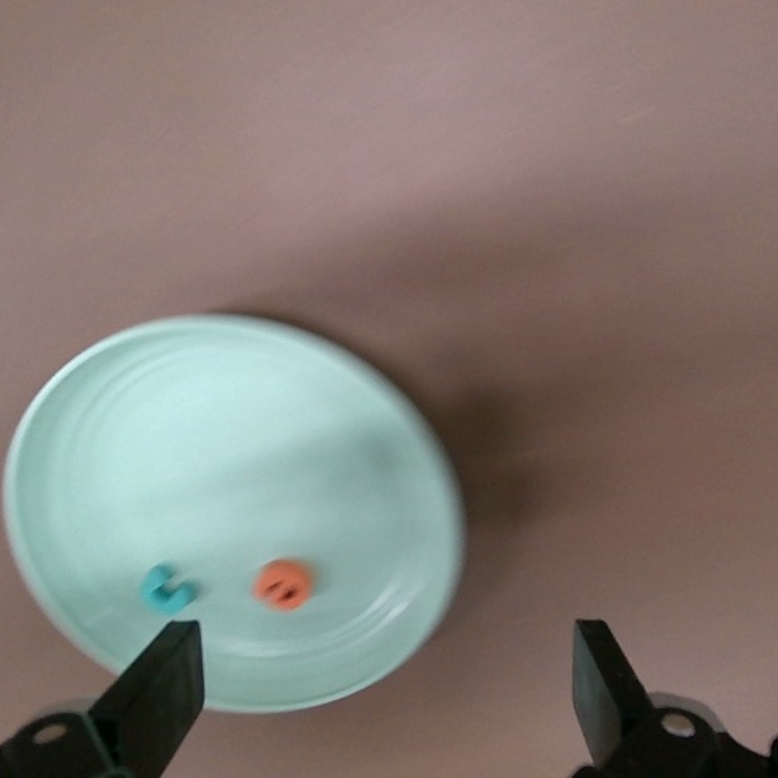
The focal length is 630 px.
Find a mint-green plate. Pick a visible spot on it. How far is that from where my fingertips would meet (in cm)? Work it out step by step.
Where the fingertips would meet: pixel (390, 633), depth: about 16.4 cm
Mint-green plate: pixel (209, 446), depth: about 28.2 cm
Ahead = object depth - fingertip depth = 28.2 - 16.4 = 11.8 cm
Right of the fingertips: about -8.8 cm
Down from the fingertips: about -4.0 cm
Total distance = sqrt(ahead^2 + right^2 + down^2) = sqrt(11.8^2 + (-8.8)^2 + (-4.0)^2) = 15.3 cm
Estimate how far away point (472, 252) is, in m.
0.258
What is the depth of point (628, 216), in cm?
25.3
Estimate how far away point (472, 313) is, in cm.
26.6
